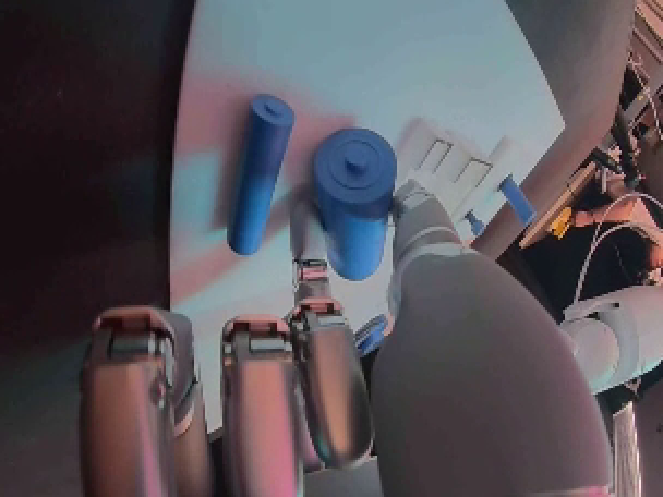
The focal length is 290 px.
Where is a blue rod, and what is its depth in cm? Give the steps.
Location: (258, 171)
Edge pixels: (242, 255), (274, 100)
Apparent size = sqrt((274 - 242)**2 + (255 - 100)**2) = 158 px
True size ~ 4.9 cm
Depth = focal length * true size / apparent size = 290 * 4.9 / 158 = 9.0 cm
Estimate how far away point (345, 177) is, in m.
0.113
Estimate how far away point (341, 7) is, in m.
0.075
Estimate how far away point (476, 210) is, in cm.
28.3
